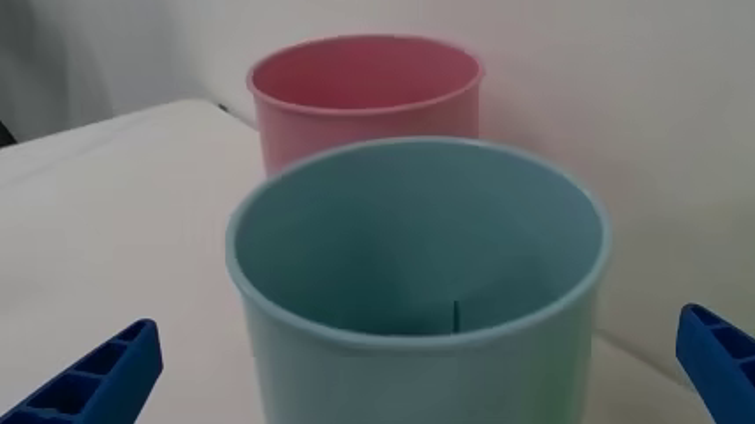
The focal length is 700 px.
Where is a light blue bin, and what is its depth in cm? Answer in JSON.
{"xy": [423, 361], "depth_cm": 23.1}
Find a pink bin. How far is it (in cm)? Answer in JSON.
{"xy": [321, 94], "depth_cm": 55.6}
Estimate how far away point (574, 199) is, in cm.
32.4
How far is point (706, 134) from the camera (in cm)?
43.7
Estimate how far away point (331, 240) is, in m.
0.369
